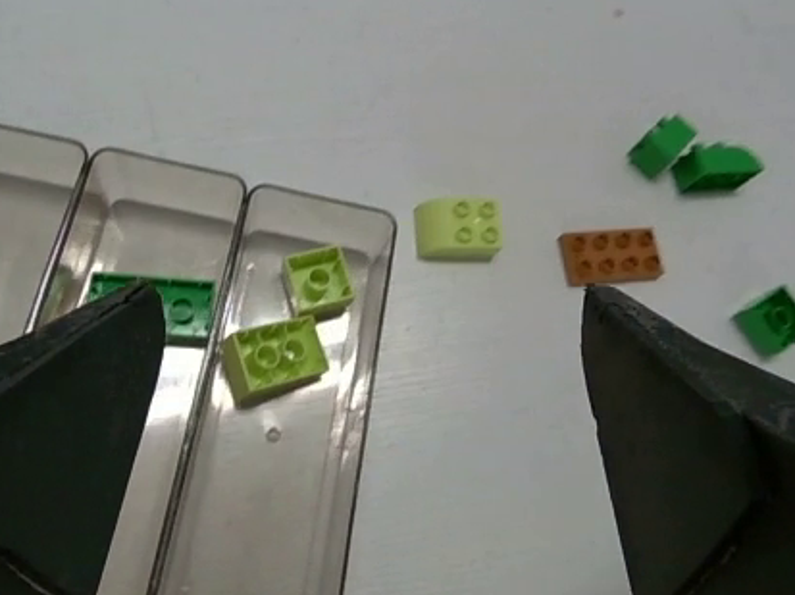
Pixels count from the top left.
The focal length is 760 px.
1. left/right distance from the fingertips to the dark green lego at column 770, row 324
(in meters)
0.238 m to the right, approximately.
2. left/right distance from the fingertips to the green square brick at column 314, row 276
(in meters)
0.041 m to the left, approximately.
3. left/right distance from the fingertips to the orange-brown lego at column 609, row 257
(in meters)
0.137 m to the right, approximately.
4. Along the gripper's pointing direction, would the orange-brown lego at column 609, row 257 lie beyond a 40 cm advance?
no
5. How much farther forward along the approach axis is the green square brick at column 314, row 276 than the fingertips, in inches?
That'd be 6.2 in.
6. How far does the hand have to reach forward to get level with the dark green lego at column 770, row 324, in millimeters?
Approximately 164 mm.
